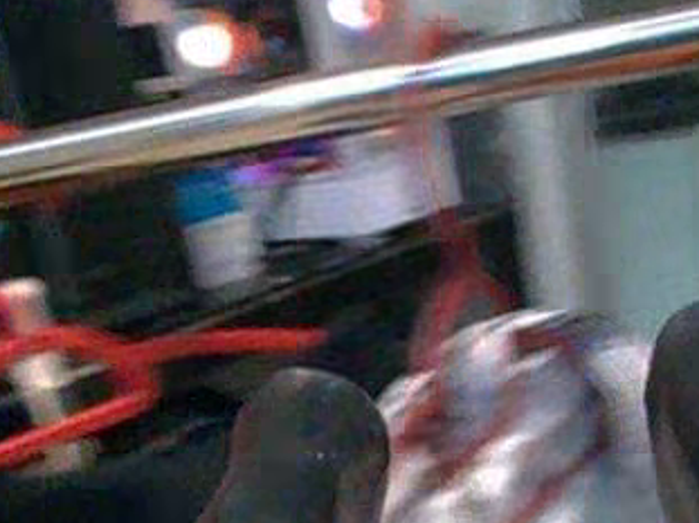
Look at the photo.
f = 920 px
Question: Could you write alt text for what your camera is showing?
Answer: A blurry, tilted close-up of a cluttered area with a metal bar across the top, a red looped object at left and dark rounded shapes in front.

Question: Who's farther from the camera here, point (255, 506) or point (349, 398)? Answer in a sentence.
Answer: Of point (255, 506) and point (349, 398), the one with the larger depth is point (349, 398).

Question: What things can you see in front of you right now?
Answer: I can see a metal bar, bright lights, a blue-and-white container, a red looped object, a crumpled-looking white and reddish item, and dark rounded shapes at the bottom and right.

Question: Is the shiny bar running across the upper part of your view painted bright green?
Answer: No, the bar is a shiny silvery metal colour, not green.

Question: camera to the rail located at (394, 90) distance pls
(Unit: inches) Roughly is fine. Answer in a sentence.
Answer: From the viewpoint of this photo, the rail located at (394, 90) is 12 inches away.

